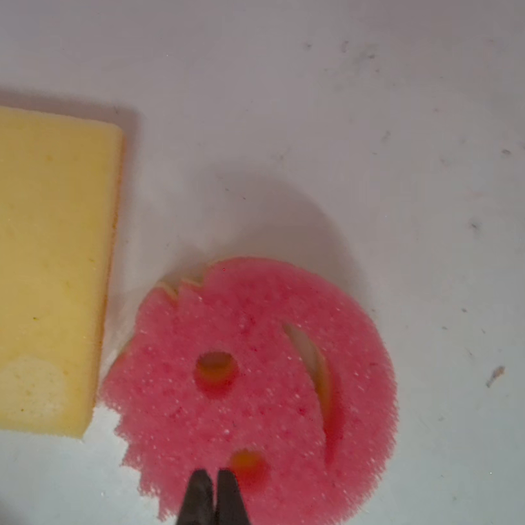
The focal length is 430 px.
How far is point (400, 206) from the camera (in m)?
0.184
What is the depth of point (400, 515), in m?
0.195
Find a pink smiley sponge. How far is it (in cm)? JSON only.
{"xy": [256, 393], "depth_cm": 15.5}
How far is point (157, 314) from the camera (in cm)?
15.2
